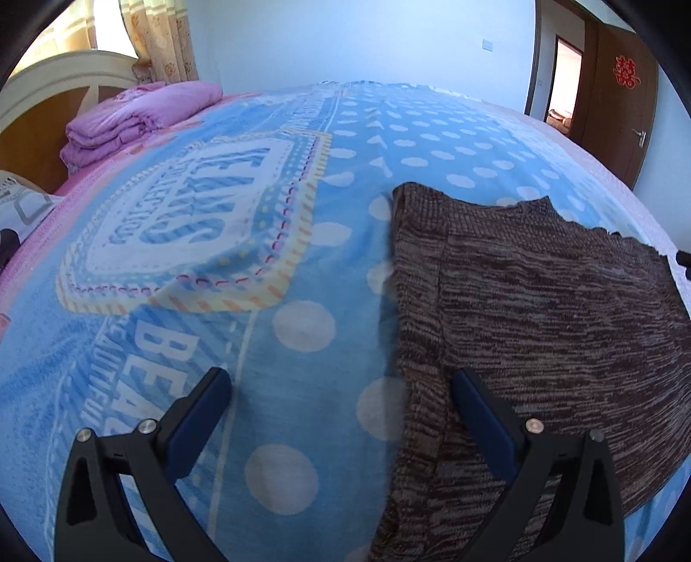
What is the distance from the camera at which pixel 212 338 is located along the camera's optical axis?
0.393ft

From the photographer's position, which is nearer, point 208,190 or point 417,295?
point 417,295

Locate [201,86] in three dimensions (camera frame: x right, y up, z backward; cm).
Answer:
(-51.5, 78.5, -66.1)

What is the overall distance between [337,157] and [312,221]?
11.8cm

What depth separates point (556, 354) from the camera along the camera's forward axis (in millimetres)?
102

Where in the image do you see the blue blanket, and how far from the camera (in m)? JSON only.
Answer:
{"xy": [302, 280], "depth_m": 0.143}

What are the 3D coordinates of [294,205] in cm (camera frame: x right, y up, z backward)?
(-3.3, 6.8, -19.1)

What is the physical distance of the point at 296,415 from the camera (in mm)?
98

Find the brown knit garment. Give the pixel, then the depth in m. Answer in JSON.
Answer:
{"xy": [540, 302], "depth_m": 0.119}

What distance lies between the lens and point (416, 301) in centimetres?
12.3

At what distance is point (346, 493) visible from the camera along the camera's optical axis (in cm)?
7.7

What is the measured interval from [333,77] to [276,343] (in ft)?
6.904

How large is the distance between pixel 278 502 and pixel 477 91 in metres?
2.370

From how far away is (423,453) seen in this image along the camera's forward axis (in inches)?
3.29

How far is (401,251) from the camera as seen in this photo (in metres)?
0.145

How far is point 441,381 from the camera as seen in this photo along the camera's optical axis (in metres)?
0.100

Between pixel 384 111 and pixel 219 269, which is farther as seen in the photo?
pixel 384 111

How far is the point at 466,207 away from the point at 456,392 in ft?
0.468

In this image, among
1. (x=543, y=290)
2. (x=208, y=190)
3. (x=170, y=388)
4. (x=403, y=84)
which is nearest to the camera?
(x=170, y=388)
